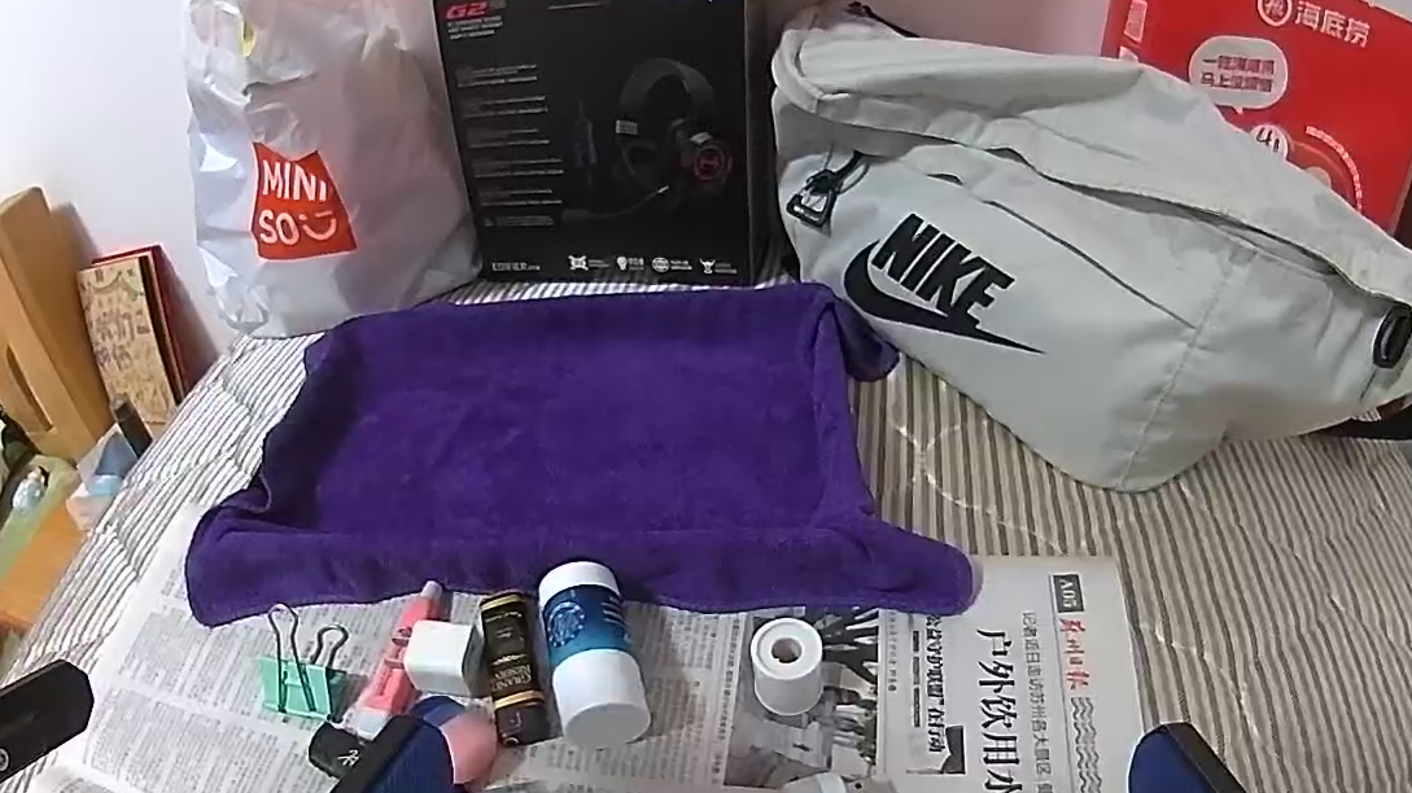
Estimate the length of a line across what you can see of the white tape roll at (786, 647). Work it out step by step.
True size ≈ 4.0 cm
Edges: (786, 618), (786, 715)
Size in pixels = 715 − 618 = 97 px
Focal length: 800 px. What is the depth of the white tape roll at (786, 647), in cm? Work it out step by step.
Depth = focal length × true size / size in pixels = 800 × 4.0 / 97 = 33.0 cm
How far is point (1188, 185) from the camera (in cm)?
31.4
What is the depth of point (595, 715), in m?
0.294
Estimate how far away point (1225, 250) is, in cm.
30.8
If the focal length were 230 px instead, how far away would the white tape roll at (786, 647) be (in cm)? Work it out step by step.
Depth = focal length × true size / size in pixels = 230 × 4.0 / 97 = 9.5 cm
